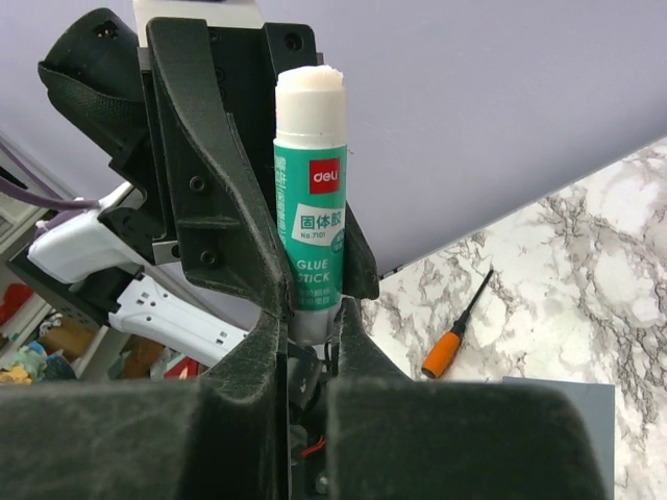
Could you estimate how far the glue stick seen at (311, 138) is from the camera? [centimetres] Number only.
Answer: 10.1
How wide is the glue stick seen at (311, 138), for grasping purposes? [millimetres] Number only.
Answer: 19
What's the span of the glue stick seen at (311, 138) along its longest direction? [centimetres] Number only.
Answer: 7.7
